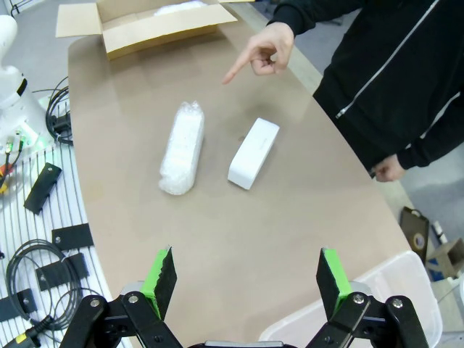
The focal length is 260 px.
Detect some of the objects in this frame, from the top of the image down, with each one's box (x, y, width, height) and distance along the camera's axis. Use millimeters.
small cardboard box: [56, 0, 183, 59]; 562 mm
bubble wrapped package: [159, 102, 45, 93]; 435 mm
white box: [228, 118, 51, 72]; 459 mm
black rectangular plate: [24, 162, 38, 53]; 597 mm
black rectangular plate: [399, 207, 31, 56]; 1498 mm
black rectangular plate: [52, 223, 42, 27]; 563 mm
tape roll: [413, 233, 13, 18]; 1445 mm
small cardboard box: [426, 239, 38, 42]; 1219 mm
clear plastic bin: [260, 251, 183, 97]; 398 mm
black rectangular plate: [36, 253, 52, 38]; 513 mm

